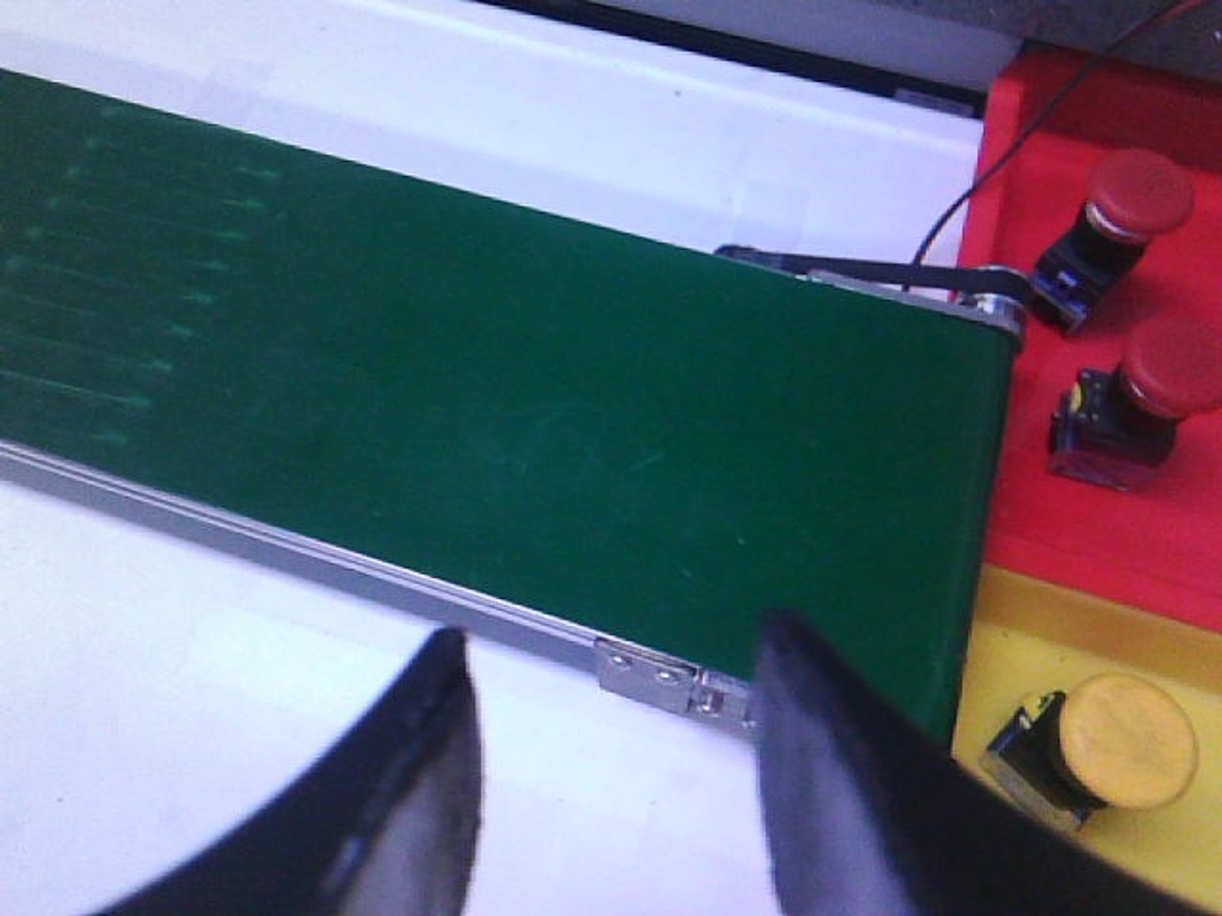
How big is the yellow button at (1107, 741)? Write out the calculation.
True span ≈ 3.9 cm
Edge pixels: (1060, 741), (1196, 741)
Span in the image = 1196 - 1060 = 136 px
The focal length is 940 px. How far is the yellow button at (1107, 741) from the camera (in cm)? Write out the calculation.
Distance = focal length * true span / span in the image = 940 * 3.9 / 136 = 27.0 cm
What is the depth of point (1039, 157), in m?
0.454
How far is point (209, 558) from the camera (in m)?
0.380
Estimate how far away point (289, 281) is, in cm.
34.9
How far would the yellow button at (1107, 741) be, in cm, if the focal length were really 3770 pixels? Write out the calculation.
Distance = focal length * true span / span in the image = 3770 * 3.9 / 136 = 108.1 cm
